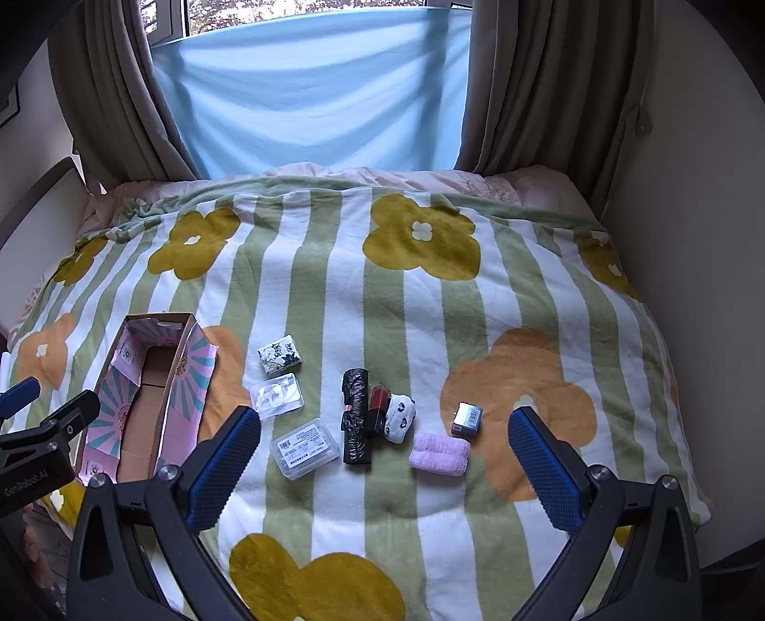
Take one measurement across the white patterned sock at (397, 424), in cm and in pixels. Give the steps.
Physical size ≈ 6.7 cm
Endpoints: (392, 443), (406, 395)
Size in the image = √((406 − 392)² + (443 − 395)²) = 50 px
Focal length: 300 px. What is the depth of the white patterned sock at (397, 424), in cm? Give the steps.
Distance = focal length × physical size / size in the image = 300 × 6.7 / 50 = 40.2 cm
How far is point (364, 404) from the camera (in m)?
0.383
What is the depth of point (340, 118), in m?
0.819
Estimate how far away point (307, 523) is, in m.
0.314
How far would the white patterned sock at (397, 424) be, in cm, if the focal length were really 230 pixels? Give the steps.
Distance = focal length × physical size / size in the image = 230 × 6.7 / 50 = 30.8 cm
